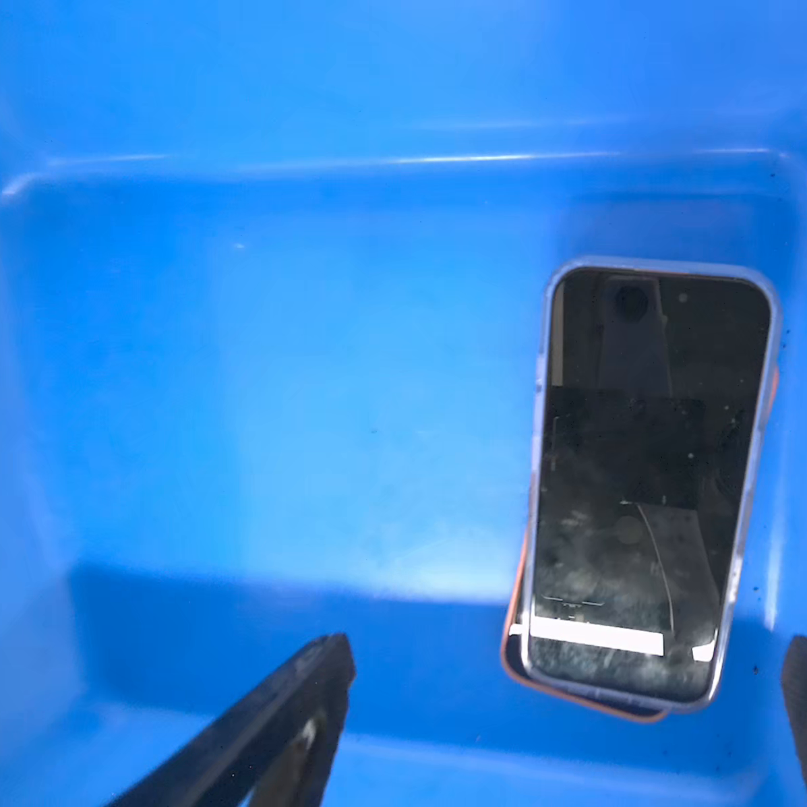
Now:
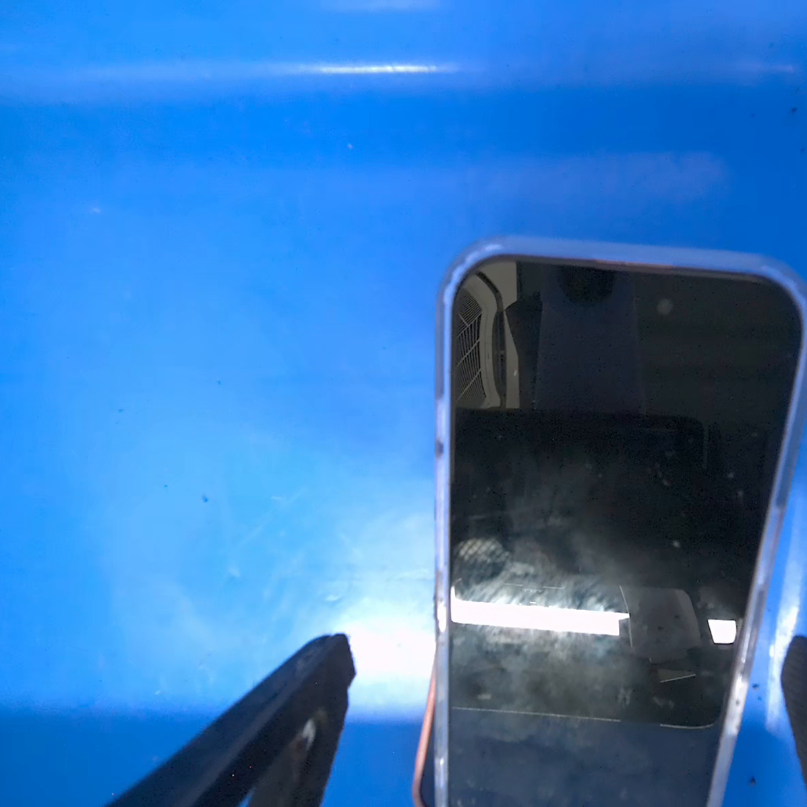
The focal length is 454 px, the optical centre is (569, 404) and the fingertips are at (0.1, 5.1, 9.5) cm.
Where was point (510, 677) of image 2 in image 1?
[576, 551]
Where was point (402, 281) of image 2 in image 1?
[515, 294]
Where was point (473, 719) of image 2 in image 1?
[550, 582]
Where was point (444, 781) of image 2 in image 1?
[527, 627]
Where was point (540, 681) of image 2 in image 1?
[596, 555]
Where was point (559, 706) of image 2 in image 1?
[609, 574]
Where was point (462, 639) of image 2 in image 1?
[545, 522]
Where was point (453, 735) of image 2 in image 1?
[535, 593]
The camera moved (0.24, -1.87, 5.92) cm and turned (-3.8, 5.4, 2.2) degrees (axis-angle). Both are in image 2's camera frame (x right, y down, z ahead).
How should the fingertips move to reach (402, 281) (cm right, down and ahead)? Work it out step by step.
Same point in image 1: (515, 294)
Lens distortion: small
Without the rotation = (515, 294) rotated by (3.8, -5.4, -2.2) degrees = (465, 263)
Shift in x = 465 − 402 = 63 px
Pixels from centre = 465 − 569 = -104 px
Depth = (focal length × move right − pixels from centre × move ahead) / shift = (454 × 0.24 − (-104) × 5.92) / 63 = (108.96 − (-615.68)) / 63 = 724.64 / 63 = 11.5 cm
Right of the camera ≈ -4.2 cm
Down from the camera ≈ -2.9 cm
From the fingertips = (right, down, depth) − fingertips = (-4.2, -2.9, 11.5) − (0.1, 5.1, 9.5) = (-4.3, -8.0, 2.0) cm
Between the fingers? no
